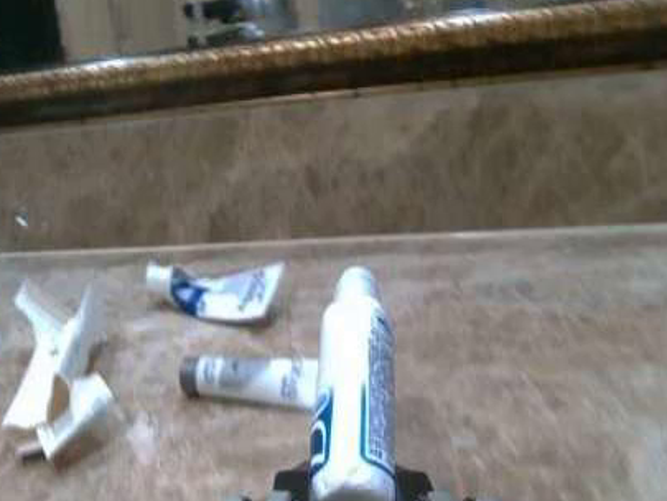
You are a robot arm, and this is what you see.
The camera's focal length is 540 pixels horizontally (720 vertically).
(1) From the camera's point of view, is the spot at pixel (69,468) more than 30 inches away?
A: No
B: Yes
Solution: A: No
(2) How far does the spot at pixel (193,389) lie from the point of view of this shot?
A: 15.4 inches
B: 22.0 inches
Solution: A: 15.4 inches
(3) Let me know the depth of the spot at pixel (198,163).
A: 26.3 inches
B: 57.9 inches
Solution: A: 26.3 inches
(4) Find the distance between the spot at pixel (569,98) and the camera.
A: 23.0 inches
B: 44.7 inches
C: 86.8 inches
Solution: A: 23.0 inches
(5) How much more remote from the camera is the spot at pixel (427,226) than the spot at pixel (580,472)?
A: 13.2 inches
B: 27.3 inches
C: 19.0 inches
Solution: A: 13.2 inches
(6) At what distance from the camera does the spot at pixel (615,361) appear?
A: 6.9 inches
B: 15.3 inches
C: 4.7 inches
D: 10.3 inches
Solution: B: 15.3 inches
